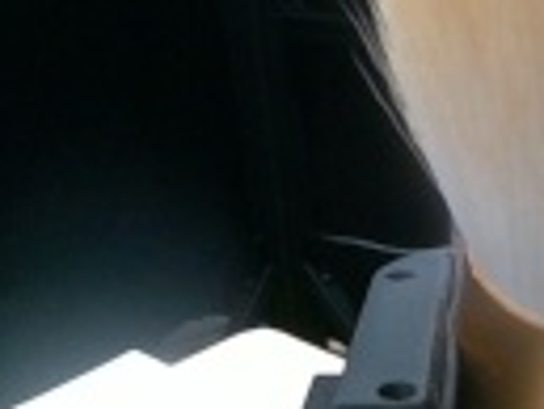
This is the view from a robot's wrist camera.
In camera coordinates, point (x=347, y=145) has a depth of 4.9 feet.
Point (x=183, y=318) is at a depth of 5.6 feet.
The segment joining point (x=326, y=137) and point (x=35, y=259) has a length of 1.6 feet.
